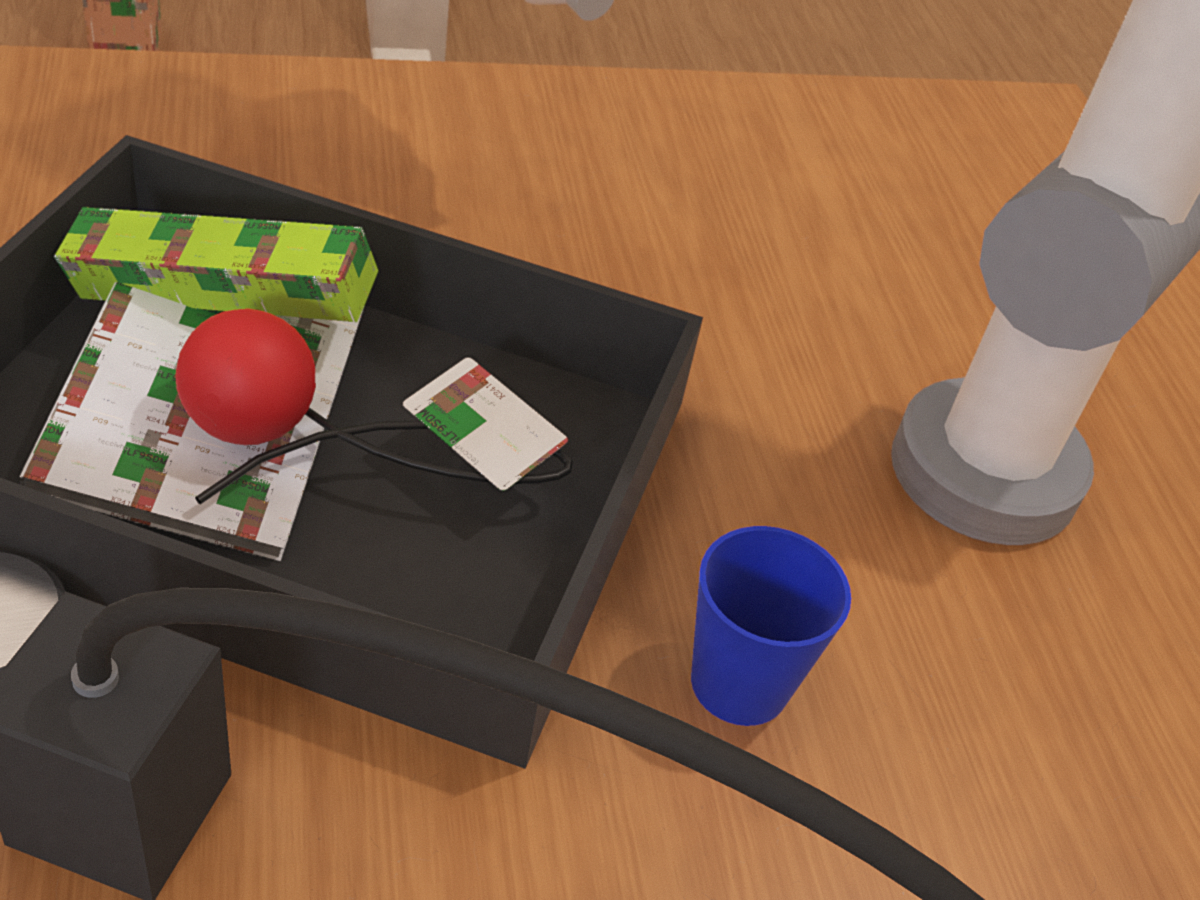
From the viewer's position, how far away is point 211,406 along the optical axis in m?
0.75

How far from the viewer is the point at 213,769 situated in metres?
0.66

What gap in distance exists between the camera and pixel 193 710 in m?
0.60

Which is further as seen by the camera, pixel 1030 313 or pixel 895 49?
pixel 895 49

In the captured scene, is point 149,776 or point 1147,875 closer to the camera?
point 149,776

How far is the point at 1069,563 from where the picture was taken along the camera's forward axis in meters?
0.87

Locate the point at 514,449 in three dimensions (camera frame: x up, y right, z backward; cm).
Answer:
(0.0, -4.9, -80.5)

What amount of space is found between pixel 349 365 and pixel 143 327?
0.13 meters

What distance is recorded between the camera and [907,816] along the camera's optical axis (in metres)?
0.72

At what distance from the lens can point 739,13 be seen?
308.6 centimetres

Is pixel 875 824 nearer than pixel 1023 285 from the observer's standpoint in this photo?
Yes

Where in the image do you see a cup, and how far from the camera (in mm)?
(768, 604), 763 mm

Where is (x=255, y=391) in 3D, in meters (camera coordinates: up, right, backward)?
(0.031, -0.183, -0.742)

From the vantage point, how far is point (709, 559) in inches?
28.14

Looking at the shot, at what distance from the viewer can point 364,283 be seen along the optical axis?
2.703 ft

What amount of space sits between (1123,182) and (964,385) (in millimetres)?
182

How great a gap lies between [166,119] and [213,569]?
0.52m

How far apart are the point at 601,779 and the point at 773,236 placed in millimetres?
504

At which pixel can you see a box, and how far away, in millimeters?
(222, 262), 809 millimeters
